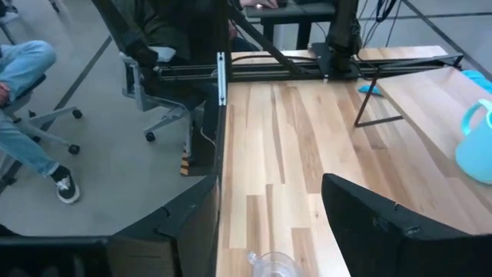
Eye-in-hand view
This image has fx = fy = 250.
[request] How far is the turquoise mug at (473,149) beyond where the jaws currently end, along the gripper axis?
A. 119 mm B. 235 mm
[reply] B
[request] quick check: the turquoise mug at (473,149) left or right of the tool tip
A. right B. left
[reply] A
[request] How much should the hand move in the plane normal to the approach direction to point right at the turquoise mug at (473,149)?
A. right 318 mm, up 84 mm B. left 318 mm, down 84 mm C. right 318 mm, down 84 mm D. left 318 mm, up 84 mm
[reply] C
